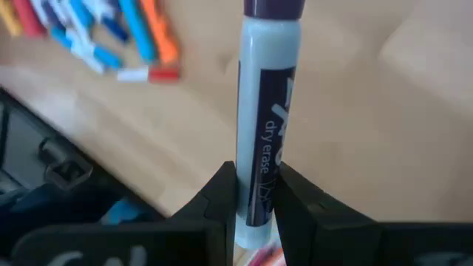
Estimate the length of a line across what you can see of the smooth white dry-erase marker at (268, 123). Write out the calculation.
Actual span ≈ 1.5 cm
Opposite edges: (237, 121), (286, 125)
Apparent span = √((286 − 237)² + (125 − 121)²) = 49 px
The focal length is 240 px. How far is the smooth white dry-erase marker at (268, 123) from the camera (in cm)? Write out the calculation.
Depth = focal length × actual span ÷ apparent span = 240 × 1.5 ÷ 49 = 7.3 cm
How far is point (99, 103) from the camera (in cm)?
33.2
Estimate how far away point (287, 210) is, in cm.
8.3
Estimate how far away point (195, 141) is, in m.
0.30
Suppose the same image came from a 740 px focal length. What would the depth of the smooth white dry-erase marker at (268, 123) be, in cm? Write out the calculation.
Depth = focal length × actual span ÷ apparent span = 740 × 1.5 ÷ 49 = 22.7 cm
